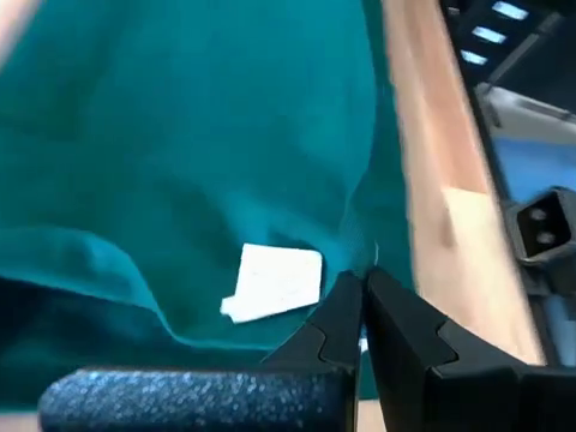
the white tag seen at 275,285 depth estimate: 21.1cm
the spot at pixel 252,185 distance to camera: 23.7cm
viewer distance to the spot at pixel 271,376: 3.4cm
